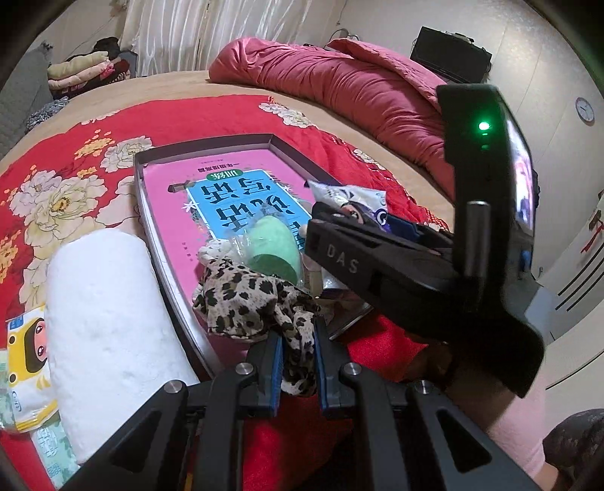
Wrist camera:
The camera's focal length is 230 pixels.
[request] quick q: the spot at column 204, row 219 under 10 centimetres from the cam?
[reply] no
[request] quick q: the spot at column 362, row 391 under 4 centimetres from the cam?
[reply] no
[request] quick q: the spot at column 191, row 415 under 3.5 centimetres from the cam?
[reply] no
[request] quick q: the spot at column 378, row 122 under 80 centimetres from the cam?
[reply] yes
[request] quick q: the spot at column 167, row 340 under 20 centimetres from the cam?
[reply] yes
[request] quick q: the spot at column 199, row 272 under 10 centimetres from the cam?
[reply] no
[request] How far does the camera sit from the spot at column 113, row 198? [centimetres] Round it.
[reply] around 21 centimetres
